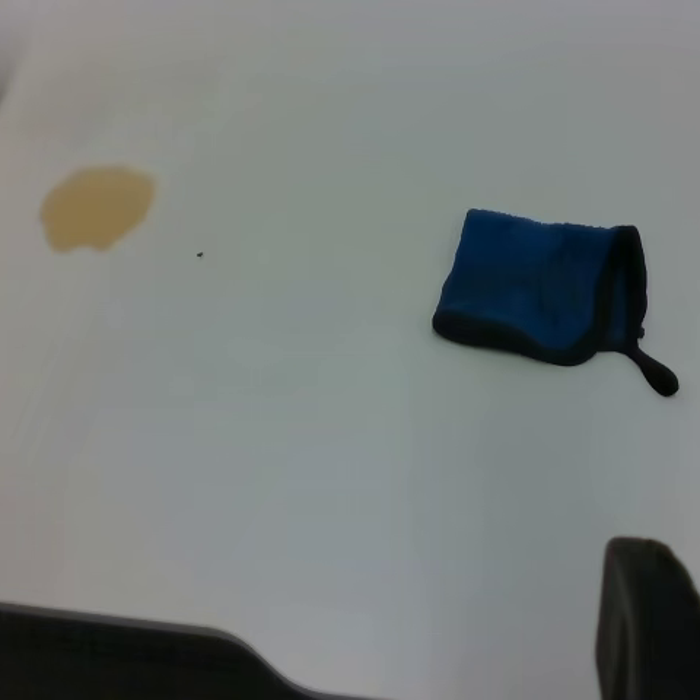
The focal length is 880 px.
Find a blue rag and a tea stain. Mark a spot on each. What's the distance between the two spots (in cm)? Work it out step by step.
Blue rag: pixel (540, 285), depth ≈ 57.6 cm
Tea stain: pixel (95, 206), depth ≈ 62.2 cm
Difference across the image ≈ 30.7 cm
Depth difference = 62.2 − 57.6 = 4.6 cm
Total distance = √(difference across the image² + depth difference²) = √(30.7² + 4.6²) = 31.0 cm
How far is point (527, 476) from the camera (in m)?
0.513
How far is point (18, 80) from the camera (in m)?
0.689
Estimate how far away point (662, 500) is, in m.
0.504
